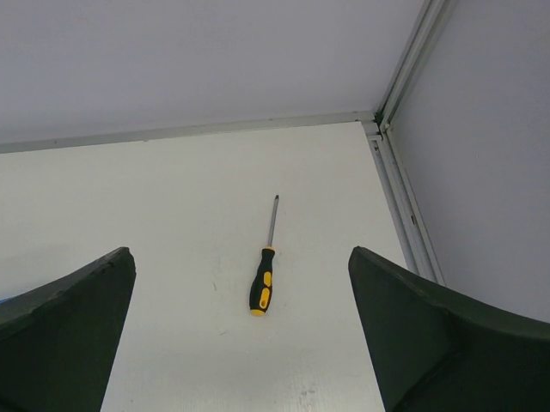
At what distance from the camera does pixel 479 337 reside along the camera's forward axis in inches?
2.81

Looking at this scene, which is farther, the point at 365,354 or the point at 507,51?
the point at 365,354

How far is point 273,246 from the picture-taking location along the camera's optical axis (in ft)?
1.896

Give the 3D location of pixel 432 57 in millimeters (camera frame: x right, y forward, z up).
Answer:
(236, 579, 225)

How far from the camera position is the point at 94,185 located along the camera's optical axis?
2.000 feet

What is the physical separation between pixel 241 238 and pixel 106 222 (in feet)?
0.717

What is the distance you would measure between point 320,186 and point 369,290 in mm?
512

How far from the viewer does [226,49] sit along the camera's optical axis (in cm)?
54.9

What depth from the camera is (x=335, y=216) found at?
0.610 meters

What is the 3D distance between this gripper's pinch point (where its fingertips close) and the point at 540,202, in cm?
40.0

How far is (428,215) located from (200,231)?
0.372 meters

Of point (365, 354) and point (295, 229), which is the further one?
point (295, 229)

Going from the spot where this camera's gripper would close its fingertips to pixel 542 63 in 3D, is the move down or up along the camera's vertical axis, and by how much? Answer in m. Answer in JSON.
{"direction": "up", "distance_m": 0.164}

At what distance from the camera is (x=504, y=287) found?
1.565 feet

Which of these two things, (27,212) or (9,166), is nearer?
(27,212)

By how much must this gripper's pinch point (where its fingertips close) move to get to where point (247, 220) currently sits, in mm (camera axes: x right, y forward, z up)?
(-31, 447, -4)

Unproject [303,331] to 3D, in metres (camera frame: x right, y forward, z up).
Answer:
(0.039, 0.521, -0.176)

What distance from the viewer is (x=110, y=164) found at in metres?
0.631

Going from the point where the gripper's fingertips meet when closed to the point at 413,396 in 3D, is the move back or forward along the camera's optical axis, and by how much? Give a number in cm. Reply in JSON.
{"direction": "back", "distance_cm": 5.2}

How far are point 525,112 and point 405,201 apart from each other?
0.251 meters

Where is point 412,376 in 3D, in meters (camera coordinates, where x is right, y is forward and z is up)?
(0.035, 0.098, -0.044)

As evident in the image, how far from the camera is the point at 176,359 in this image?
0.491m

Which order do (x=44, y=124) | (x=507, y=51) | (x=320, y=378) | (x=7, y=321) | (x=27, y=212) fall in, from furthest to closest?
1. (x=44, y=124)
2. (x=27, y=212)
3. (x=320, y=378)
4. (x=507, y=51)
5. (x=7, y=321)

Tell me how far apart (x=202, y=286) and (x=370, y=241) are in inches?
10.59

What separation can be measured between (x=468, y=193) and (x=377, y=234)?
140 mm

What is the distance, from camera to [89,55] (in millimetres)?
517

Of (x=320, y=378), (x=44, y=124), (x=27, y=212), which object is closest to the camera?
(x=320, y=378)
